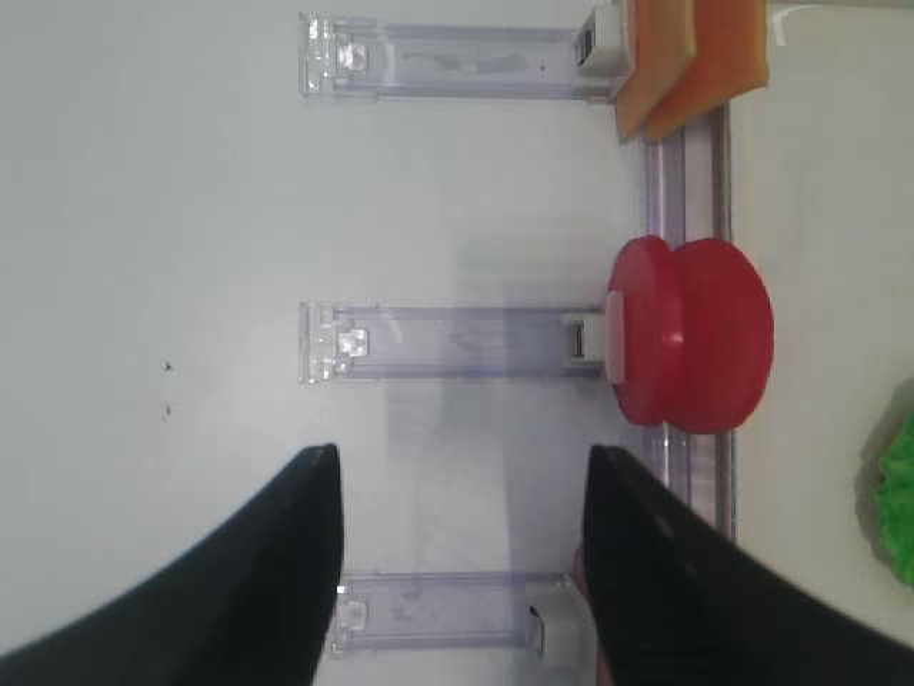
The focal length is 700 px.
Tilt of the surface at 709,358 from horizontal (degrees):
13
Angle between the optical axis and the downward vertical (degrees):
3
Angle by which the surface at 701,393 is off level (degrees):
32
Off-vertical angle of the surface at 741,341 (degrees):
52
